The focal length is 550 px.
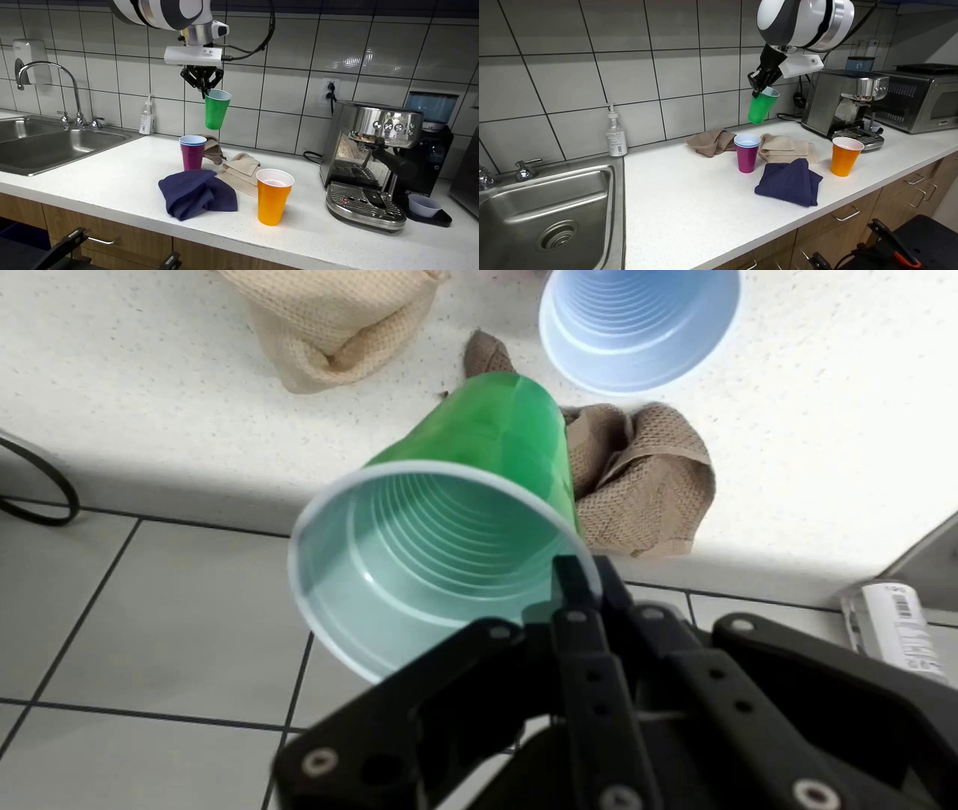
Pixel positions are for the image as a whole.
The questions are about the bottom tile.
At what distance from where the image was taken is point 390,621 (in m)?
0.188

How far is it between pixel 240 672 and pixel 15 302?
344mm

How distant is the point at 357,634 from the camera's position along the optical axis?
7.01 inches

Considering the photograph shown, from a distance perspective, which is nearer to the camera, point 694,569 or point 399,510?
point 399,510

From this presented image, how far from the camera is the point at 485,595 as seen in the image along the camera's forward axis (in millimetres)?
204

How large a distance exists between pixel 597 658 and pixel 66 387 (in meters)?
0.546

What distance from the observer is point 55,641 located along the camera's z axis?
1.640 feet

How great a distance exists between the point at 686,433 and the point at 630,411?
4.6 cm

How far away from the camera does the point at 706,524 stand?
0.538 metres

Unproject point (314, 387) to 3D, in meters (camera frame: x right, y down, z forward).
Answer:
(-0.119, -0.108, 0.388)

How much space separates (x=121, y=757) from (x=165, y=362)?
330mm

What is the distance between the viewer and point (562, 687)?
95 millimetres

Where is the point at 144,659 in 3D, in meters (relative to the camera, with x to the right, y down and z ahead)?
(-0.313, 0.110, 0.508)

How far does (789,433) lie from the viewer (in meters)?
0.444

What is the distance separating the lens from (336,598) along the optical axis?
175mm

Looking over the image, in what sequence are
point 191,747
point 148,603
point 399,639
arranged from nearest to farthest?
point 399,639 < point 191,747 < point 148,603

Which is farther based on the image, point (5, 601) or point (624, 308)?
point (5, 601)
